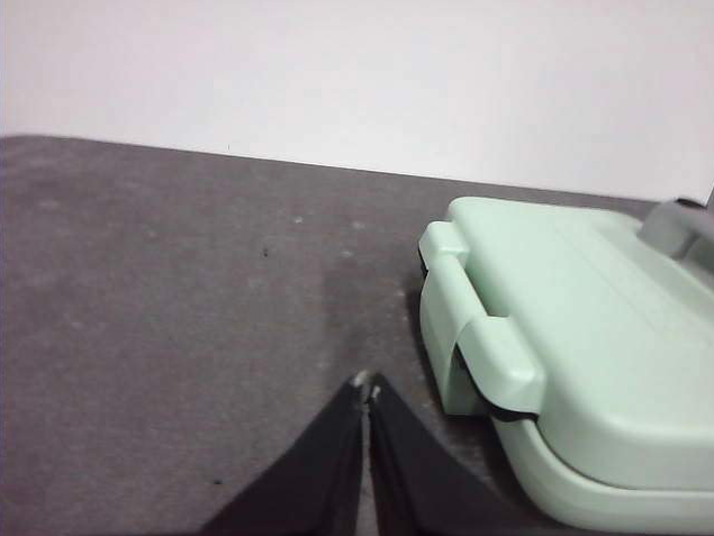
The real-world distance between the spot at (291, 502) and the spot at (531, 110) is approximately 73.2 cm.
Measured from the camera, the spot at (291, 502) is 7.2 cm away.
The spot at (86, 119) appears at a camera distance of 66.1 cm.
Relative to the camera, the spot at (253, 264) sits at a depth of 44.3 cm.
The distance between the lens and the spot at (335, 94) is 67.7 cm.
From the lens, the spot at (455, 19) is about 64.5 cm away.
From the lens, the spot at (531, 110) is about 71.1 cm away.
